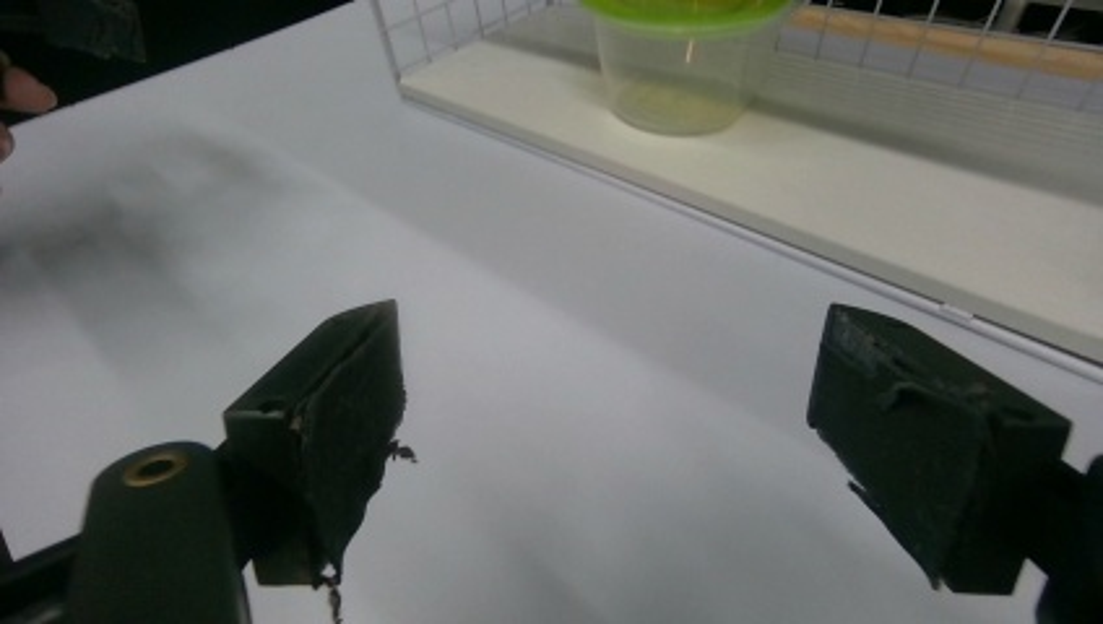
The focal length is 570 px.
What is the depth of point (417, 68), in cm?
41.4
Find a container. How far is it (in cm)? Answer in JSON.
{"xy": [682, 48], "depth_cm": 25.3}
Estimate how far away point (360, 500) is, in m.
0.079
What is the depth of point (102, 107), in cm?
41.8
